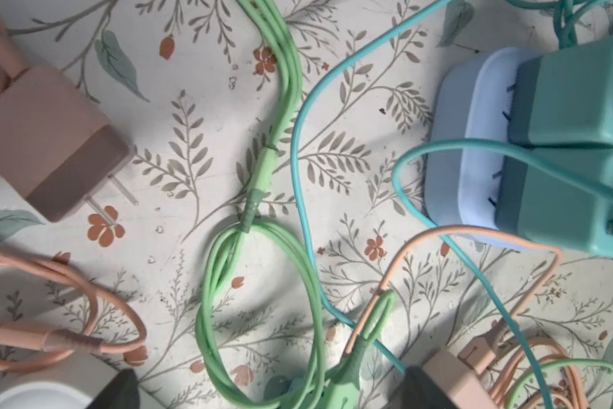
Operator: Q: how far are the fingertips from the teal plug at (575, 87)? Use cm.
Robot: 17.0 cm
